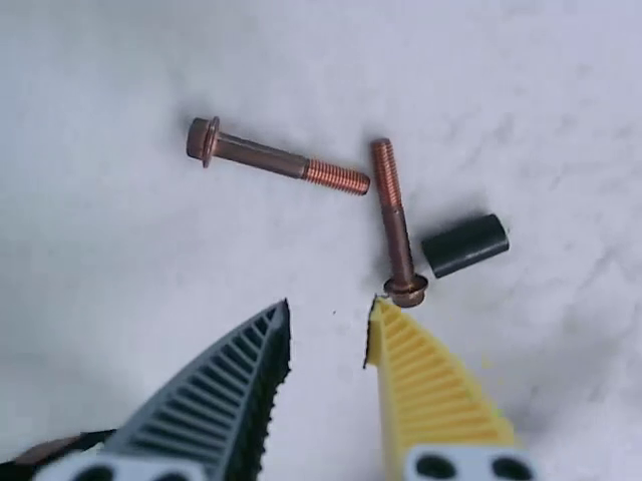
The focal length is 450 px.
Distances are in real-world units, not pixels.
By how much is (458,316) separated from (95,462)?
0.602 feet

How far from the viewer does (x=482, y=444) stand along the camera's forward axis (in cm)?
8.1

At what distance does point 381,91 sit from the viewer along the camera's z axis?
186 mm

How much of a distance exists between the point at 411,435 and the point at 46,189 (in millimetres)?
191

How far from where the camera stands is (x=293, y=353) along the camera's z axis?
0.761 feet

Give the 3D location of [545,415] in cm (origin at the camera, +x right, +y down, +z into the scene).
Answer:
(12.2, 9.4, 24.8)

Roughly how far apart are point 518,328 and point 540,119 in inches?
4.01

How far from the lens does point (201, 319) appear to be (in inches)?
8.84

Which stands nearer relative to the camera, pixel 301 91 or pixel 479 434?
pixel 479 434

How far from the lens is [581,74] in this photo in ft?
0.600

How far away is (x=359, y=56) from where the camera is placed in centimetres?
18.2

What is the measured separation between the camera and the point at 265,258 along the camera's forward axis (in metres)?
0.214

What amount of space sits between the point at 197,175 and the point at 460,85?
11.8cm

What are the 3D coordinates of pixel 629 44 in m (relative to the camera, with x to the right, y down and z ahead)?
(0.122, -0.079, 0.178)

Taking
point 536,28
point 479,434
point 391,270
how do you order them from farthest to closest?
point 391,270 → point 536,28 → point 479,434

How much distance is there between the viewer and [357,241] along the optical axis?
8.30 inches

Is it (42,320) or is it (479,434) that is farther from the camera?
(42,320)
